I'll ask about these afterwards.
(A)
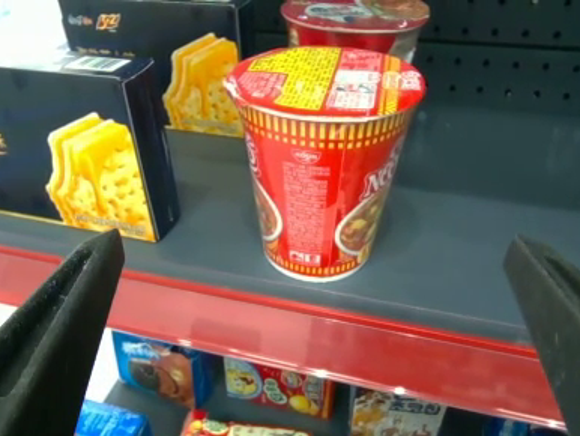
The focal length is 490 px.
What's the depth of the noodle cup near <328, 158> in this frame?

8.3 inches

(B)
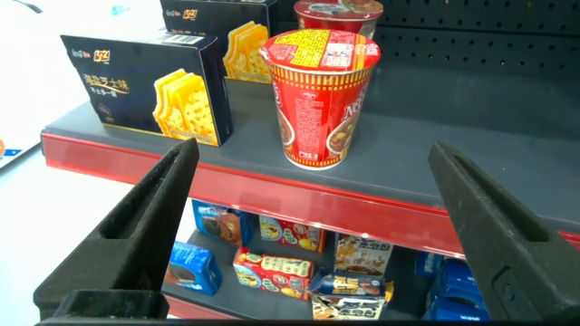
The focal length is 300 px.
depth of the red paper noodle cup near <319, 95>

8.3 inches

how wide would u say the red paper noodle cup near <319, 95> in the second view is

2.9 inches

